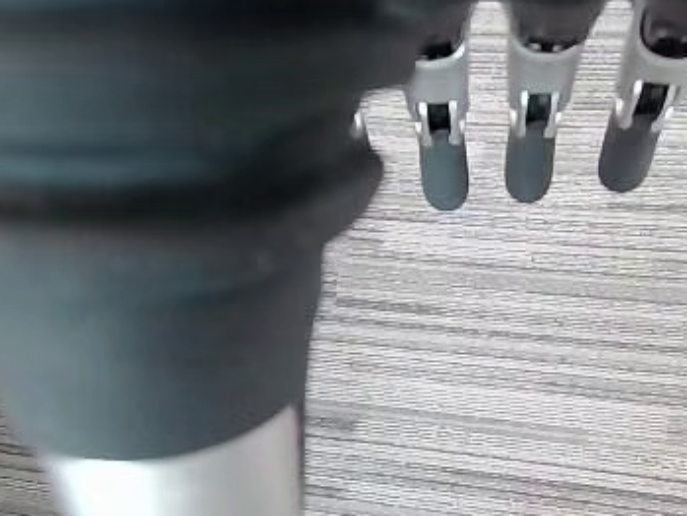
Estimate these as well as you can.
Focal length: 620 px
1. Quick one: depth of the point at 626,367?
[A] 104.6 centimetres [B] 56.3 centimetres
[B] 56.3 centimetres
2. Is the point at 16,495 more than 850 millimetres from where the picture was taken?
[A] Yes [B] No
[B] No
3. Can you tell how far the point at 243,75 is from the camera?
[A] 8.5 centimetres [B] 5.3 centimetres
[B] 5.3 centimetres
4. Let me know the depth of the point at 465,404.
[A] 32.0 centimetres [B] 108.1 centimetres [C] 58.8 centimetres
[C] 58.8 centimetres
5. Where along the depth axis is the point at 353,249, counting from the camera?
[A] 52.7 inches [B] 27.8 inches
[B] 27.8 inches
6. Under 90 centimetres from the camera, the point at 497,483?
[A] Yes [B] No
[A] Yes
